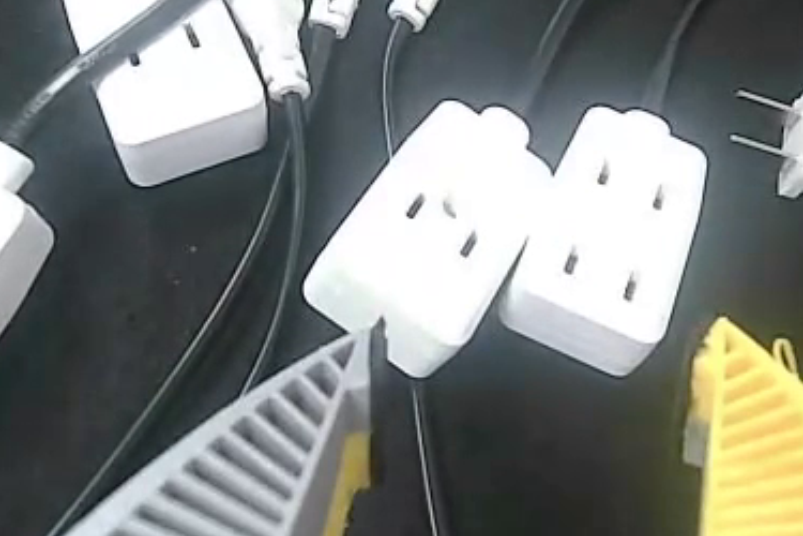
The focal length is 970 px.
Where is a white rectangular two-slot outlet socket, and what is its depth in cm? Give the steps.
Position in the image: (592, 290)
Opposite edges: (545, 208), (683, 265)
Span in the image = √((683 − 545)² + (265 − 208)²) = 149 px
True span ≈ 2.9 cm
Distance = focal length × true span ÷ span in the image = 970 × 2.9 ÷ 149 = 18.9 cm
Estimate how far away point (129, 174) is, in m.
0.196
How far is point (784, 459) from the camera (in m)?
0.100
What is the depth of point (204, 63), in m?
0.196
